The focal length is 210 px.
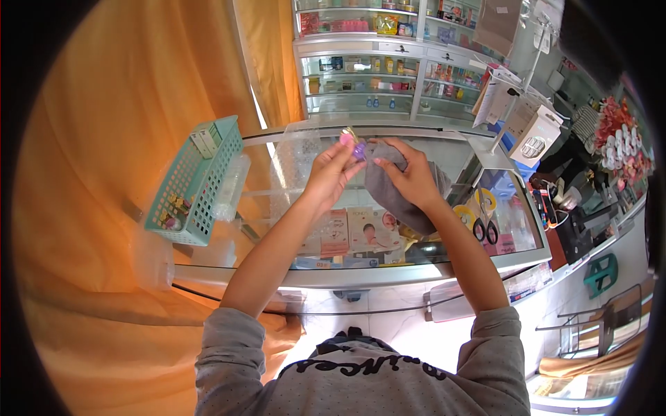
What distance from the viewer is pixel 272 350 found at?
791 millimetres

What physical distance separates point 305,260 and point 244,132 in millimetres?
527

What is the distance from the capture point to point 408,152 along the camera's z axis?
281mm

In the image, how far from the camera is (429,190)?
283mm

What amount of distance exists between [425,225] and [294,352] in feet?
3.146

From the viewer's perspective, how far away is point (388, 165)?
305mm

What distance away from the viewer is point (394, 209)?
333 millimetres

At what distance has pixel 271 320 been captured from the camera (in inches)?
39.72

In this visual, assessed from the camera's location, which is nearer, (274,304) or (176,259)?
(176,259)

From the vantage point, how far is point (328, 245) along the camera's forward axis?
1.763ft

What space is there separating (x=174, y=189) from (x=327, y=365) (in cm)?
44.9

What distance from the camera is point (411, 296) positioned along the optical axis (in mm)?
1239

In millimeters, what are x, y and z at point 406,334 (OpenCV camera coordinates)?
(420, 669, 1127)

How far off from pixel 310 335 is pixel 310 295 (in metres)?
0.264

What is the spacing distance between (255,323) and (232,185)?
25.5 cm

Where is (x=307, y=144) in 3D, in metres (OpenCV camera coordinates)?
(-0.066, -0.180, 0.448)

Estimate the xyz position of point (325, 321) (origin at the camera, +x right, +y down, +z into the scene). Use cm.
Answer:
(-7.2, 59.7, 122.5)

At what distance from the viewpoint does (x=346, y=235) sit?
54.9 cm

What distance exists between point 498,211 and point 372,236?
0.428 meters
